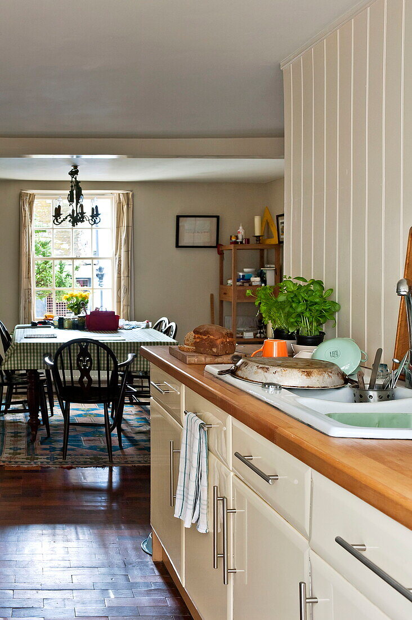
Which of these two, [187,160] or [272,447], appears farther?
[187,160]

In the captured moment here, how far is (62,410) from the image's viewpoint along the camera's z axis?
15.8 feet

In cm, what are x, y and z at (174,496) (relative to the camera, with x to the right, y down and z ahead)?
(-12, 71, 240)

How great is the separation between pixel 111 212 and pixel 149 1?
542 centimetres

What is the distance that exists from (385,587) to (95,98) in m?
3.66

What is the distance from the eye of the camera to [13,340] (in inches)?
206

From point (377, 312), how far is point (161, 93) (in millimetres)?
2232

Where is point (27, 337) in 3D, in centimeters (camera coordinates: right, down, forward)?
(-151, 23, 535)

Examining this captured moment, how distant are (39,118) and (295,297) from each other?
2.87m

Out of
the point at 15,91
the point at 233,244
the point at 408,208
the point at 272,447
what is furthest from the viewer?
the point at 233,244

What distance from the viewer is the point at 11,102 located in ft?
13.7

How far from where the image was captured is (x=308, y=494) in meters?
1.23

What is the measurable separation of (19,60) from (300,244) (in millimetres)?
1746

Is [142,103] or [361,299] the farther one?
[142,103]

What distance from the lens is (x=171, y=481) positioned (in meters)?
2.43

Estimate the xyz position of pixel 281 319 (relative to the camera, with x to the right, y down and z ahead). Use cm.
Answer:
(31, 4, 262)

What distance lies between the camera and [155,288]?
7.82 metres

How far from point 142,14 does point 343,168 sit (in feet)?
3.46

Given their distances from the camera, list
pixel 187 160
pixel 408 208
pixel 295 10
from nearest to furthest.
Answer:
pixel 408 208 < pixel 295 10 < pixel 187 160

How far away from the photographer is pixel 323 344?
2178 mm

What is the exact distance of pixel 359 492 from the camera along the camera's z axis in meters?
1.00

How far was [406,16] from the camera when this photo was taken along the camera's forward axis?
2141mm

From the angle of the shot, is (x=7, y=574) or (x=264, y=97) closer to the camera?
(x=7, y=574)
